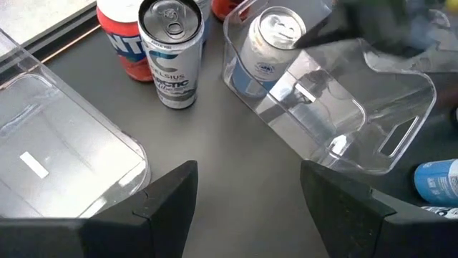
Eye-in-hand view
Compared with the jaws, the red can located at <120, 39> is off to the left.
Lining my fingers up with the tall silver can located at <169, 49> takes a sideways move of six centimetres to the left.
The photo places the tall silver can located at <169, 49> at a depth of twenty centimetres.
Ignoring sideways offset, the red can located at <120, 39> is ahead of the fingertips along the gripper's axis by seventeen centimetres.
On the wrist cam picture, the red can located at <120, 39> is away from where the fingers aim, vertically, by six centimetres up.
